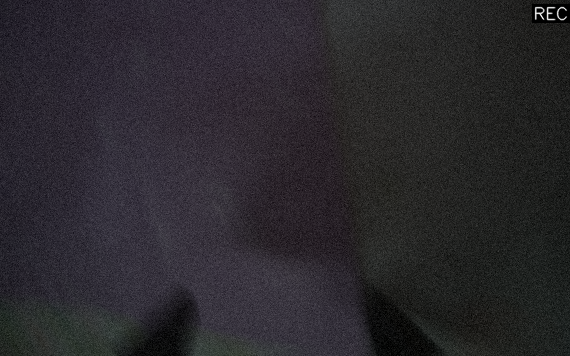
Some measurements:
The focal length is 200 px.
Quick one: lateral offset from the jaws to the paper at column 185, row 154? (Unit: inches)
Left by 2.1 inches.
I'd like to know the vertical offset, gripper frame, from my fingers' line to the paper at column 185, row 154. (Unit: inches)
Up by 2.0 inches.
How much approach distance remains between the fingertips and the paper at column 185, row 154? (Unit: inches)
2.1 inches.
